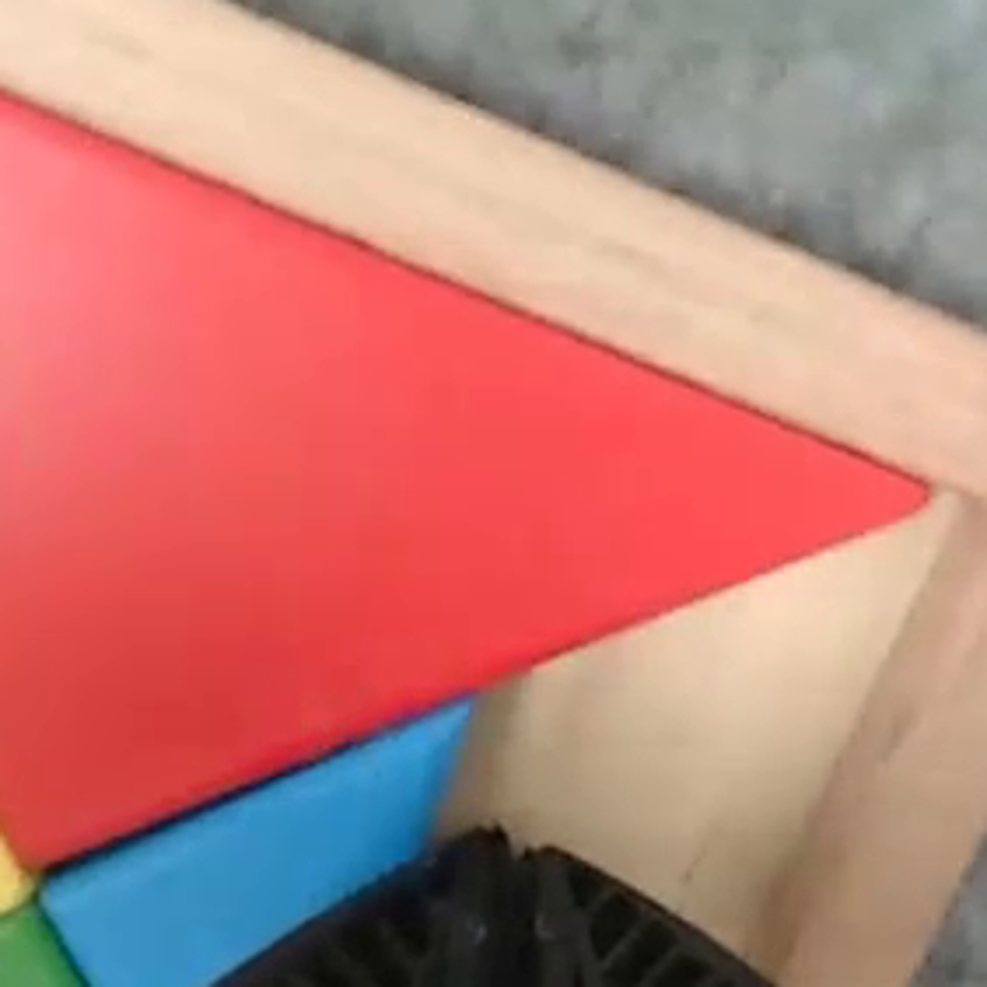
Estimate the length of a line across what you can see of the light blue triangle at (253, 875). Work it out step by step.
Real size ≈ 2.9 cm
Endpoints: (74, 965), (450, 777)
Size in pixels = √((450 - 74)² + (965 - 777)²) = 420 px
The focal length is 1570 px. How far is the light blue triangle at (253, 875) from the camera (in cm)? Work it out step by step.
Depth = focal length × real size / size in pixels = 1570 × 2.9 / 420 = 10.8 cm
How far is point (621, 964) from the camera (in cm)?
11.0
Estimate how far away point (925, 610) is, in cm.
11.6
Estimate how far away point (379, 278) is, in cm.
10.1
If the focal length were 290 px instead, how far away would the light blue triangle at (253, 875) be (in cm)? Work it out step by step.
Depth = focal length × real size / size in pixels = 290 × 2.9 / 420 = 2.0 cm
